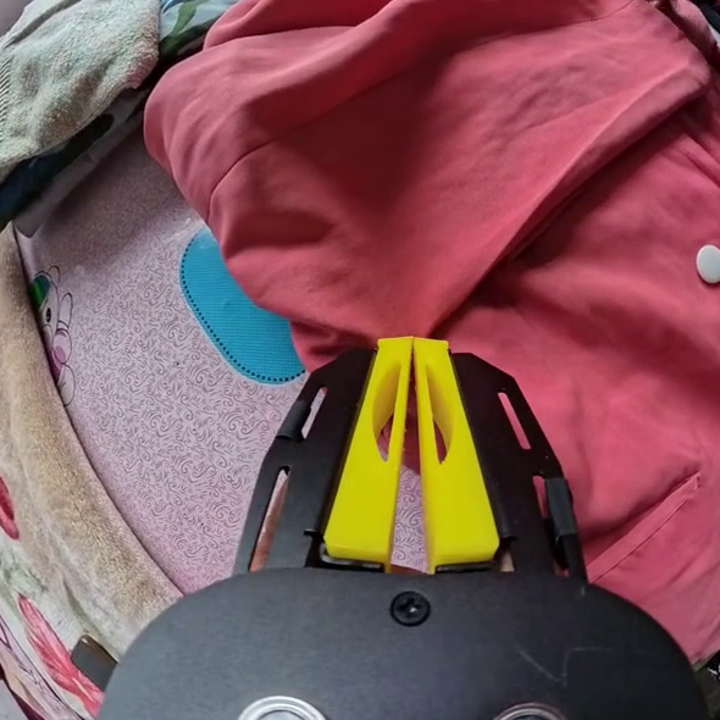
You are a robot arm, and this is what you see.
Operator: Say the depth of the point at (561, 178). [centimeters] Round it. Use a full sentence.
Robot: From where the picture was taken, the point at (561, 178) is about 15 cm away.
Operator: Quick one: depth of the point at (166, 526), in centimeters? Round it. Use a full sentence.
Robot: The range from the camera to the point at (166, 526) is 22 cm.
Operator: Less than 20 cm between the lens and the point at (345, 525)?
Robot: Yep.
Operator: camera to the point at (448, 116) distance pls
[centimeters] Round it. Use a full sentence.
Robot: The depth of the point at (448, 116) is 17 cm.
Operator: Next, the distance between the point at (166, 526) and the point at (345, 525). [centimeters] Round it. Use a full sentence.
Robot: The estimated distance from the point at (345, 525) to the point at (166, 526) is 22 cm.
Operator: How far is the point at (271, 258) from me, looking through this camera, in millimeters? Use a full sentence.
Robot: The point at (271, 258) has a depth from the camera of 166 mm.
